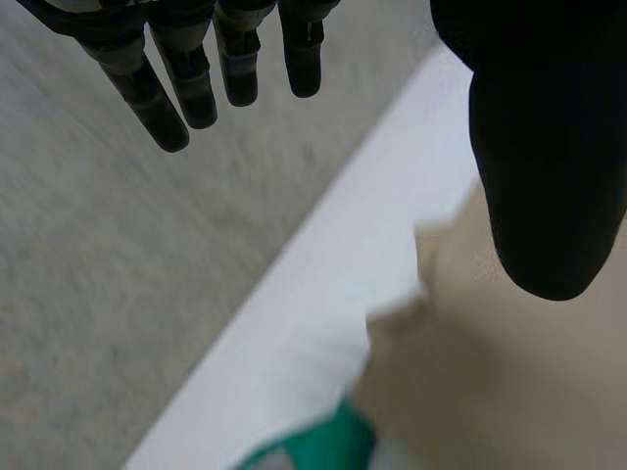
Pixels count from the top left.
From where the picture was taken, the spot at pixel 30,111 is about 45.1 cm away.
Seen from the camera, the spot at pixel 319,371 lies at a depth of 37.8 cm.
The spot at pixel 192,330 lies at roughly 55.8 cm from the camera.
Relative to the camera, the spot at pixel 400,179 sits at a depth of 53.7 cm.
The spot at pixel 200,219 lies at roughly 56.7 cm from the camera.
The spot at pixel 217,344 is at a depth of 56.9 cm.
